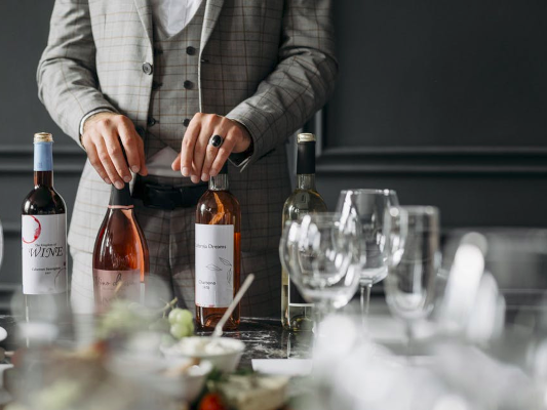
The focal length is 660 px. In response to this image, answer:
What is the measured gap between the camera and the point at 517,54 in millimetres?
2209

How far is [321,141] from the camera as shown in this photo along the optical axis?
2.19 metres

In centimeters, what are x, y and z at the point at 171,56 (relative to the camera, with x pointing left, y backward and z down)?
(20, -132, -30)

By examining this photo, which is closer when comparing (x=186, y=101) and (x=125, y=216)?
(x=125, y=216)

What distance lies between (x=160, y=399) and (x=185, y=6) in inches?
43.8

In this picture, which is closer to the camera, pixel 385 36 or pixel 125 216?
pixel 125 216

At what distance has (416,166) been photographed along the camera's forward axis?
2207mm

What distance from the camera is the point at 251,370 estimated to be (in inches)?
26.5

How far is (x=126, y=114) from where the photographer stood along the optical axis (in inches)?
52.7

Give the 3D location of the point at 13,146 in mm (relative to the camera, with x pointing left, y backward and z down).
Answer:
(898, -2257, -204)

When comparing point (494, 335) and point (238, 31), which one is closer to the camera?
point (494, 335)

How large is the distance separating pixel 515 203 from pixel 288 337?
1553 mm

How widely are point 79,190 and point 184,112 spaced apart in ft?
0.99

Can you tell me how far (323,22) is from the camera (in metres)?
1.36

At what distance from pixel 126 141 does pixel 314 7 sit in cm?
55

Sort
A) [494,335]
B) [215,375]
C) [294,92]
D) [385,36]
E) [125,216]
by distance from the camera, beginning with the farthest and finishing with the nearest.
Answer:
[385,36] > [294,92] > [125,216] > [215,375] > [494,335]

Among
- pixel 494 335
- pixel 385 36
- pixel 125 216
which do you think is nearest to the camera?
pixel 494 335

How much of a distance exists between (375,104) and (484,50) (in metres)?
0.40

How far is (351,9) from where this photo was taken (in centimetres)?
219

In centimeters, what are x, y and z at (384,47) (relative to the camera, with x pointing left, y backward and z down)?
(-37, -220, -52)

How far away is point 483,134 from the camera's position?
222 centimetres

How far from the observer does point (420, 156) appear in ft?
7.25

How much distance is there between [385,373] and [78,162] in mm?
1870
